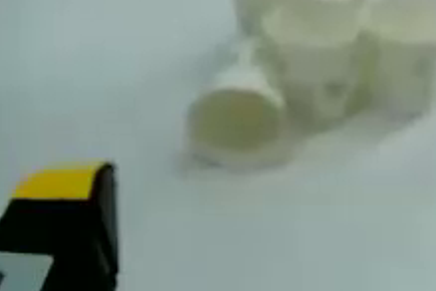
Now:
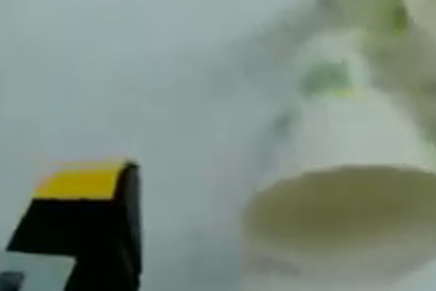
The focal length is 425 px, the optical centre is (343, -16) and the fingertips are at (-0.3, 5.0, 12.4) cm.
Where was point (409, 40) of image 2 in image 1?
[268, 43]
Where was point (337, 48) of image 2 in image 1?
[237, 50]
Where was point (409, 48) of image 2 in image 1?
[272, 47]
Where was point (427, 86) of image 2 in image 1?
[278, 65]
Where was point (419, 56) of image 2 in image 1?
[275, 51]
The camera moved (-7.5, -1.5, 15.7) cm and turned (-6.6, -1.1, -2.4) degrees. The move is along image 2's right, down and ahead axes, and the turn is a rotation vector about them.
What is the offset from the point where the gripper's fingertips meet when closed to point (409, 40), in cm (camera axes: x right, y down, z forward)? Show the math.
Same point in image 1: (268, 43)
Lens distortion: small
With the camera's turn undone = (268, 43) rotated by (6.6, 1.1, 2.4) degrees = (276, -9)
Disparity in x = 276 - 409 = -133 px
Pixels from centre = 276 - 343 = -67 px
Depth = (focal length × move right - pixels from centre × move ahead) / disparity = (425 × (-7.5) - (-67) × 15.7) / (-133) = (-3187.5 - (-1051.9)) / (-133) = -2135.6 / (-133) = 16.1 cm
Right of the camera = (x - centre x) × depth / focal length = (409 - 343) × 16.1 / 425 = 2.5 cm
Down from the camera = (y - centre y) × depth / focal length = (40 - (-16)) × 16.1 / 425 = 2.1 cm
From the fingertips = (right, down, depth) - fingertips = (2.5, 2.1, 16.1) - (-0.3, 5.0, 12.4) = (2.8, -2.9, 3.7) cm
Would closing now pinch that exact spot? no
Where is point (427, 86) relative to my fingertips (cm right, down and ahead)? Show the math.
Same point in image 1: (278, 65)
Lens distortion: small
With the camera's turn undone = (278, 65) rotated by (6.6, 1.1, 2.4) degrees = (285, 12)
Disparity in x = 285 - 427 = -142 px
Pixels from centre = 285 - 343 = -58 px
Depth = (focal length × move right - pixels from centre × move ahead) / disparity = (425 × (-7.5) - (-58) × 15.7) / (-142) = (-3187.5 - (-910.6)) / (-142) = -2276.9 / (-142) = 16.0 cm
Right of the camera ≈ 3.3 cm
Down from the camera ≈ 4.0 cm
From the fingertips = (right, down, depth) - fingertips = (3.3, 4.0, 16.0) - (-0.3, 5.0, 12.4) = (3.6, -1.0, 3.6) cm
Would closing now pinch that exact spot? no
